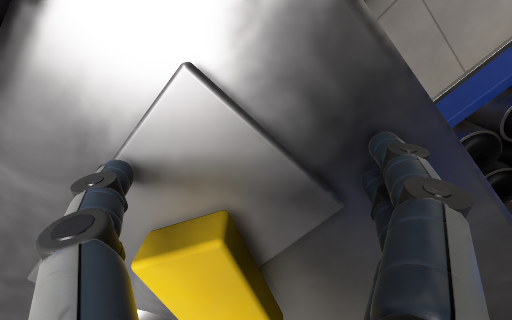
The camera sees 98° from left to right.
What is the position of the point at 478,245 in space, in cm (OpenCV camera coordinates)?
(18.1, 7.0, 18.1)

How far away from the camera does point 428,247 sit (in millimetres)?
49

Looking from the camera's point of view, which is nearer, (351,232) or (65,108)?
(65,108)

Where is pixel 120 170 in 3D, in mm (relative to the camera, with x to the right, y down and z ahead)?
(-71, 6, 117)

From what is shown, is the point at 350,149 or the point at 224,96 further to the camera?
the point at 350,149

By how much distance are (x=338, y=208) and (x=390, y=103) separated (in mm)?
71

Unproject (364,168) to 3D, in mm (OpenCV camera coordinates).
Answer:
(72, 6, 147)

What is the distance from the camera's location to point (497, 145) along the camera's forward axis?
2.626 feet

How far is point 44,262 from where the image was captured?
64 mm

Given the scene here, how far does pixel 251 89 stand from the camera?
0.403 feet

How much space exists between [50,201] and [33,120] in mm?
61

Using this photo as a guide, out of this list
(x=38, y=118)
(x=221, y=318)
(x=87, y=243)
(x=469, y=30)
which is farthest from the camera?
(x=469, y=30)

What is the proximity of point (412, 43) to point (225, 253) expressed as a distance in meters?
1.160

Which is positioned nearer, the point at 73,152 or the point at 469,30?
the point at 73,152

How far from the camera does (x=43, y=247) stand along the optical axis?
0.066 metres

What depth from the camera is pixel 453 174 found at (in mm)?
150

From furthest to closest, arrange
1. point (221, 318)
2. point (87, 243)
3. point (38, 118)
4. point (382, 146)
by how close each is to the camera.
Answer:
1. point (221, 318)
2. point (38, 118)
3. point (382, 146)
4. point (87, 243)

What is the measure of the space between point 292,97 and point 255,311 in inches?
5.50

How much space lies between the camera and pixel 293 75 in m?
0.120

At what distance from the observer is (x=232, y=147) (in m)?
0.126

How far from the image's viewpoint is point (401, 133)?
0.136 meters

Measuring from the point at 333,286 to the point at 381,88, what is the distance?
0.176 meters
